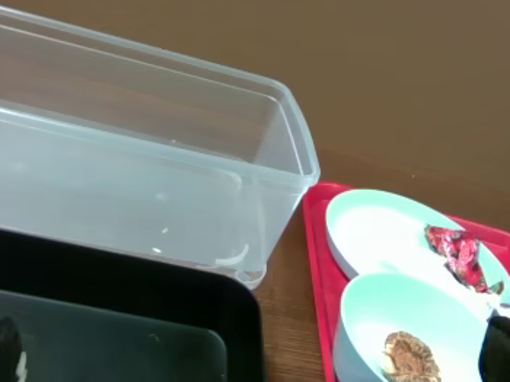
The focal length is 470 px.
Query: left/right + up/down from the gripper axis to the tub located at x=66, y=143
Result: Left: 11.3 centimeters and down: 3.6 centimeters.
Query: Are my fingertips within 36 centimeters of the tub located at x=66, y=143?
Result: Yes.
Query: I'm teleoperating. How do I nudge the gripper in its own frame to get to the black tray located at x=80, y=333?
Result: Left: 10.4 centimeters, down: 13.7 centimeters and forward: 14.0 centimeters.
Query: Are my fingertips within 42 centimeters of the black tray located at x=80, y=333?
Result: Yes.
